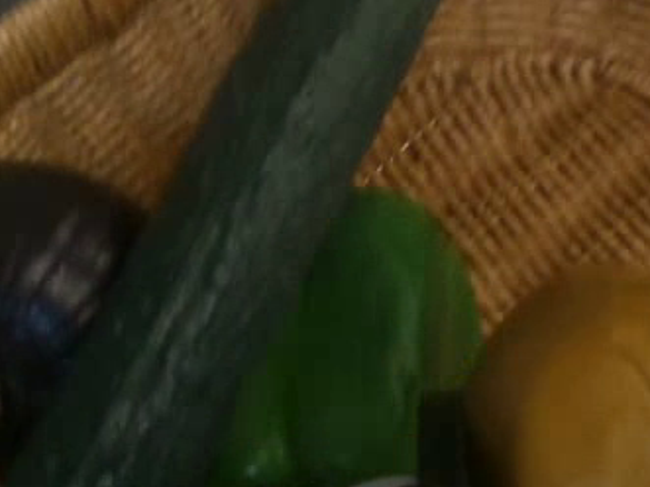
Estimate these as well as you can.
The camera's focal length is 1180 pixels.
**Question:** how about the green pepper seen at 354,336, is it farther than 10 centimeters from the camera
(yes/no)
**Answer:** Yes

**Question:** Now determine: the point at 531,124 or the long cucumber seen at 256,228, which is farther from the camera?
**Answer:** The point at 531,124

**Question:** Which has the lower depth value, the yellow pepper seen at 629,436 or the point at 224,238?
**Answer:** The yellow pepper seen at 629,436

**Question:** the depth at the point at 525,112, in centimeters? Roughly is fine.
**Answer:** ~30 centimeters

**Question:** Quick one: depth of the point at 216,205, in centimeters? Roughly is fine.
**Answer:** ~21 centimeters

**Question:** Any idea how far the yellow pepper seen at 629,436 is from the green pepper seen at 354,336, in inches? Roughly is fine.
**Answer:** ~4 inches

